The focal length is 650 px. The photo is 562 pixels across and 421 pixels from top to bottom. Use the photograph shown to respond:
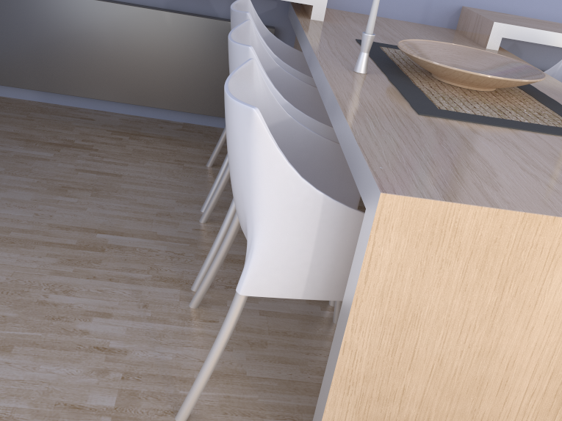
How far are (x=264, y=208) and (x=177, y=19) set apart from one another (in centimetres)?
212

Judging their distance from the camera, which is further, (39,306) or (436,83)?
(436,83)

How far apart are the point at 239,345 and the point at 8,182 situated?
1.26 meters

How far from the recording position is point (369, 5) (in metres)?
3.32

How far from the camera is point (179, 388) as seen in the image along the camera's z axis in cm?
168

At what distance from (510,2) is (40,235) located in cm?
258

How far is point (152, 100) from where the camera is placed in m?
3.39

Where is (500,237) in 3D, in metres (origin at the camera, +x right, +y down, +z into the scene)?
(0.42, 0.05, 1.25)

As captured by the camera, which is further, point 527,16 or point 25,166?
point 527,16

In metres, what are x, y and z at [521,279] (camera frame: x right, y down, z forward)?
(0.48, 0.14, 1.29)

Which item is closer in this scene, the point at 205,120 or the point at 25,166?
the point at 25,166

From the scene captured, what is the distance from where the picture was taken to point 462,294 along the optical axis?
1299mm

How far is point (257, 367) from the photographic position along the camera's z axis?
1.81 metres

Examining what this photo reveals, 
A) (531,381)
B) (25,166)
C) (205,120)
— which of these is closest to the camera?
(531,381)

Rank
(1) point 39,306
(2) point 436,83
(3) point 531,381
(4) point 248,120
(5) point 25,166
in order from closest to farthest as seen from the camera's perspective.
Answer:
(4) point 248,120 → (3) point 531,381 → (1) point 39,306 → (2) point 436,83 → (5) point 25,166

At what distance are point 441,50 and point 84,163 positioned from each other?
1.56m

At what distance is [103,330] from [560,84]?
1.88 meters

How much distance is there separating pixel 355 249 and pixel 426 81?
3.23 ft

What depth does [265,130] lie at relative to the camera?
129 cm

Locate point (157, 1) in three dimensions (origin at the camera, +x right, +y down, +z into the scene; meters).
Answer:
(-0.62, -1.05, 3.25)

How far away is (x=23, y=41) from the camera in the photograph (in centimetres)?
322

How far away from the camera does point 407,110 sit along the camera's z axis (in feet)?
5.74

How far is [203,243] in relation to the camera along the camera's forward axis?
237 cm
